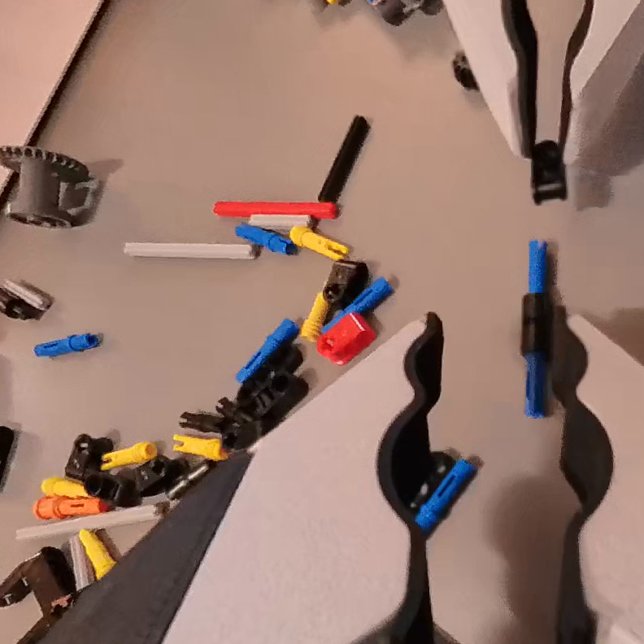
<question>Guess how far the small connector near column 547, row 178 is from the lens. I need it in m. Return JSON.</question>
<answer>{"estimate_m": 0.157}</answer>
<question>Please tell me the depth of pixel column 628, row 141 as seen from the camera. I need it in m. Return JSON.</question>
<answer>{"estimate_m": 0.170}</answer>
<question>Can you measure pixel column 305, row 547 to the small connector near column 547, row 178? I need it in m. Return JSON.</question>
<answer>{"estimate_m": 0.115}</answer>
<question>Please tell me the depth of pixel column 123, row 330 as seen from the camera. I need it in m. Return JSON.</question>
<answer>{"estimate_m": 0.251}</answer>
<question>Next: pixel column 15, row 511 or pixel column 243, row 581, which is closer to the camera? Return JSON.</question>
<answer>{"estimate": "pixel column 243, row 581"}</answer>
